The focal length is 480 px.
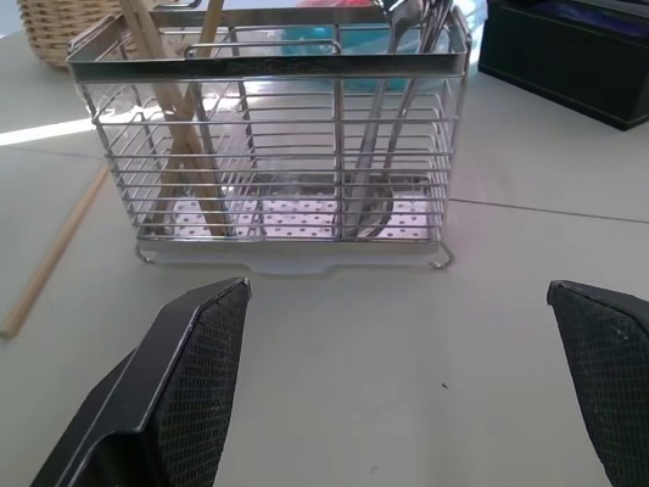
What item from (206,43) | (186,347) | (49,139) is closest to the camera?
(186,347)

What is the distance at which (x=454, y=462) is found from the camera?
0.677ft

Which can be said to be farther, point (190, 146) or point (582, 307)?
point (190, 146)

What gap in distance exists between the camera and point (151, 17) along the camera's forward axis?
0.956 ft

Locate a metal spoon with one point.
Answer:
[381, 104]

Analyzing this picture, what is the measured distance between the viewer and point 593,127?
18.32 inches

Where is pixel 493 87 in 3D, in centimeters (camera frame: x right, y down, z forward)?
(19.2, -17.7, 54.8)

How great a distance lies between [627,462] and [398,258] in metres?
0.250

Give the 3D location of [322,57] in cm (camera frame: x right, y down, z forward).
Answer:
(-0.1, -9.0, 23.6)

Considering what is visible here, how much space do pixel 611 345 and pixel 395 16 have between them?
0.245 meters

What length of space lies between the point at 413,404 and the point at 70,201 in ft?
1.036

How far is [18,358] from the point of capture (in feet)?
0.872

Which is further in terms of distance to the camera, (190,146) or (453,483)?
(190,146)

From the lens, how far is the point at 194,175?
304 millimetres

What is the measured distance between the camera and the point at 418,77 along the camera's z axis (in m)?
0.262

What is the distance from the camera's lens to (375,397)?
0.238 meters

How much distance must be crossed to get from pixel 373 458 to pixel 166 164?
213mm

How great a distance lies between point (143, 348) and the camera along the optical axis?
0.068 metres
